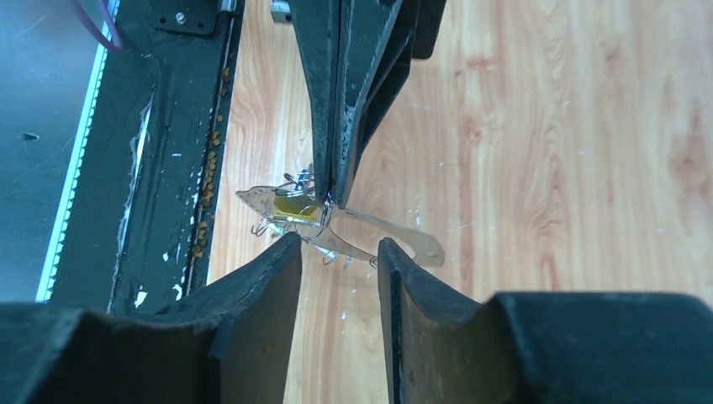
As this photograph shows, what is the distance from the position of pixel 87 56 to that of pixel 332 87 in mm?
393

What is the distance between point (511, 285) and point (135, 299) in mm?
382

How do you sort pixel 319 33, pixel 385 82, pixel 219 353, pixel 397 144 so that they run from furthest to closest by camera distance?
pixel 397 144 → pixel 385 82 → pixel 319 33 → pixel 219 353

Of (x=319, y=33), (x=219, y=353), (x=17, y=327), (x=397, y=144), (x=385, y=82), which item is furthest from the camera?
(x=397, y=144)

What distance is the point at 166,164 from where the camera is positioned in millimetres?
371

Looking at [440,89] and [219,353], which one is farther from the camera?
[440,89]

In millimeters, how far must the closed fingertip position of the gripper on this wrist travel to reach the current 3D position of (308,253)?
227

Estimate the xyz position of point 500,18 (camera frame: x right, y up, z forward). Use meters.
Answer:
(0.186, 0.229, 0.450)

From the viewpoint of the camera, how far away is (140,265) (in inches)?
13.76

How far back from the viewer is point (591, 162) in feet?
1.393

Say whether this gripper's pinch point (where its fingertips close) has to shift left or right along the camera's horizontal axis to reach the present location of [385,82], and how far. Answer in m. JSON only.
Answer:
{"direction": "right", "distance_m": 0.021}

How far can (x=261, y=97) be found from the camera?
397 millimetres

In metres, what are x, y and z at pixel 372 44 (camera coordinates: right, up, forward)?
(0.007, 0.051, 0.117)

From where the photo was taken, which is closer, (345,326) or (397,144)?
(345,326)

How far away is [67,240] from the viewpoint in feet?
1.127

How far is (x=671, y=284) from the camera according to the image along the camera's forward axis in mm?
405

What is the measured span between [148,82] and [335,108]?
1.126ft

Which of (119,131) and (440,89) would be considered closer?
(119,131)

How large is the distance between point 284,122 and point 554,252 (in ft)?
1.085

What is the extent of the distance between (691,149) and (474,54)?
0.966ft

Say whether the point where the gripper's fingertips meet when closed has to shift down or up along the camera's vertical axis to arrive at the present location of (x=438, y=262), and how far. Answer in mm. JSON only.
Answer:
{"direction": "down", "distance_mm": 48}

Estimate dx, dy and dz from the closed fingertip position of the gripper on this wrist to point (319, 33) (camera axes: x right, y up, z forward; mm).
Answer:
(-5, 73, -31)

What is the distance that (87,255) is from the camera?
0.343m

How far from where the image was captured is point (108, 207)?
353 millimetres

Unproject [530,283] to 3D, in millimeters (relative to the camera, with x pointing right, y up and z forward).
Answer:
(193, -90, 388)

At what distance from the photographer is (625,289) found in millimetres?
398

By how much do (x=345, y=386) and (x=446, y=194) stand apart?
223mm
